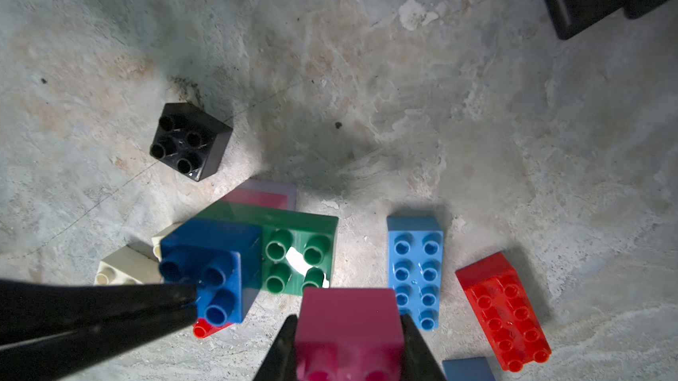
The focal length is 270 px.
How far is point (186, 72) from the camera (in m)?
0.16
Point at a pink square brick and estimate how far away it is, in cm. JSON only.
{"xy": [349, 335], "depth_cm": 7.6}
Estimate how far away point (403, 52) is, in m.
0.15
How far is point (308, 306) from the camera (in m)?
0.08
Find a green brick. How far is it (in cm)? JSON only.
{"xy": [304, 231], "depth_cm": 12.1}
